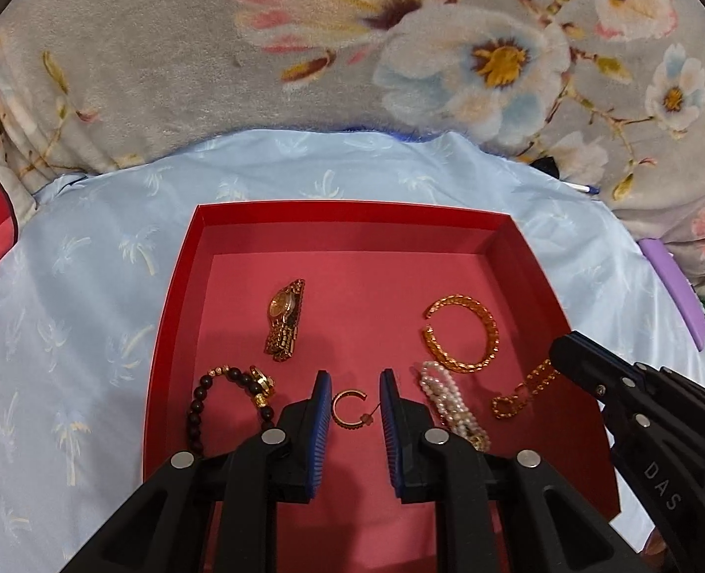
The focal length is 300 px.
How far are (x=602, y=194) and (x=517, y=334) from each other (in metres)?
0.39

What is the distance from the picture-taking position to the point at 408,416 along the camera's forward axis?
0.09m

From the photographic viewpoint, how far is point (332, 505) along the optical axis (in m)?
0.13

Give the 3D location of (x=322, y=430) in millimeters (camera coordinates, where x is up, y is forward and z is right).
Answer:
(-43, 84, -9)

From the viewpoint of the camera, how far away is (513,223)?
21.7cm

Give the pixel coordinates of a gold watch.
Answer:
[284, 318]

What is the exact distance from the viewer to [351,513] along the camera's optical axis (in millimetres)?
129

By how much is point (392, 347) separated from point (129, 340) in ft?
0.59

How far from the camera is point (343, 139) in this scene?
0.990 ft

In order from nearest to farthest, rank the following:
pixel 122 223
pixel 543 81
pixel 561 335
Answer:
pixel 561 335
pixel 122 223
pixel 543 81

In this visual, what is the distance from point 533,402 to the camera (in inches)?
6.97

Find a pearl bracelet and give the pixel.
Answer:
[452,404]

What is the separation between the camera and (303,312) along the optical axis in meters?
0.20

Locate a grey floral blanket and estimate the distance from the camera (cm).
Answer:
[305,77], 24.9 cm

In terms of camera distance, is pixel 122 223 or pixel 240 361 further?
pixel 122 223

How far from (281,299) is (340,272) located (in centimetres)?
5.1

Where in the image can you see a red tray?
(180, 294)

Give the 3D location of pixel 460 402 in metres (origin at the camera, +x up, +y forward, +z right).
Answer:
(-0.067, 0.160, 0.063)

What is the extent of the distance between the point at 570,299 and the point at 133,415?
1.186 feet

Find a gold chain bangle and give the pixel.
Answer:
[463,333]

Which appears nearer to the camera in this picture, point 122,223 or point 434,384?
point 434,384

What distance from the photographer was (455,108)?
0.29 metres

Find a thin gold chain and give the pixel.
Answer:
[499, 406]
